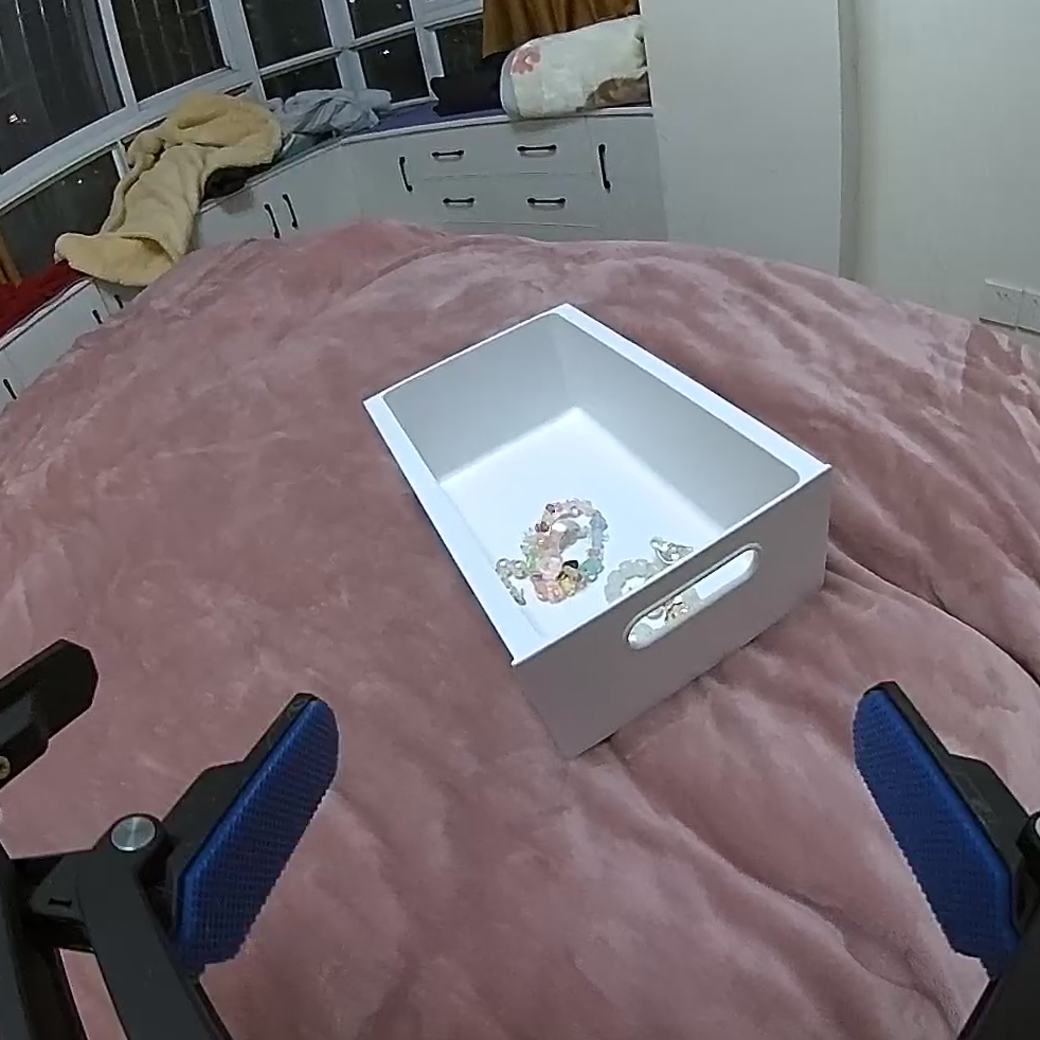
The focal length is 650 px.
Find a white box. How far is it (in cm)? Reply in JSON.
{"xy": [554, 408], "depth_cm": 56.2}
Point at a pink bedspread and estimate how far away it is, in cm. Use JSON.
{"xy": [678, 938], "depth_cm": 23.2}
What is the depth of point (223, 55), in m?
1.889
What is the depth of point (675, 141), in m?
1.133
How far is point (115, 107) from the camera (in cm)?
158.4
